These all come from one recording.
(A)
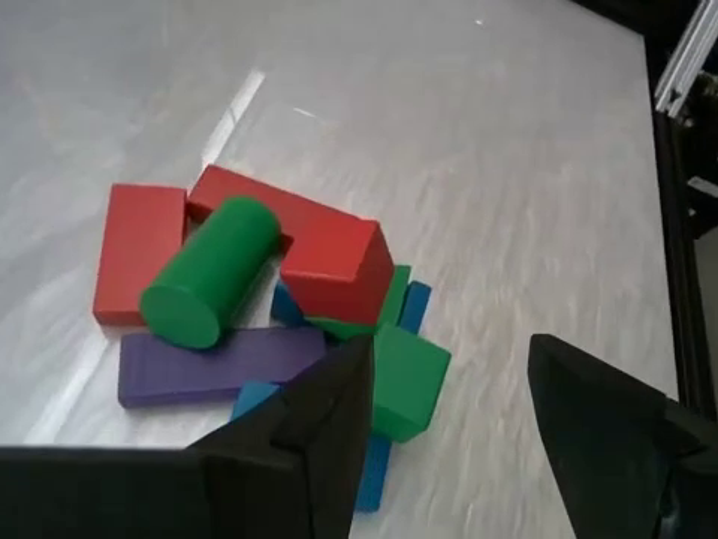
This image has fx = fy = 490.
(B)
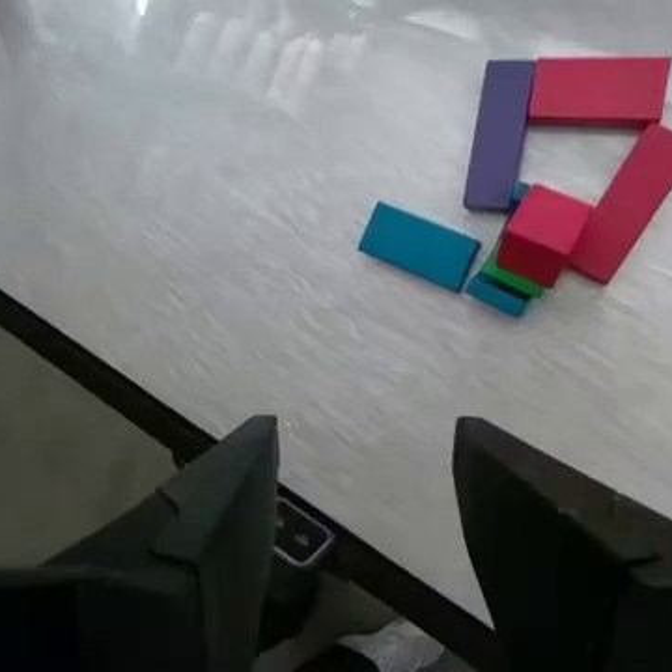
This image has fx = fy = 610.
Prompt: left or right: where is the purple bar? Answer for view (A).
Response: Left

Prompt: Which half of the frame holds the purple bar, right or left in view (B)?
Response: Right

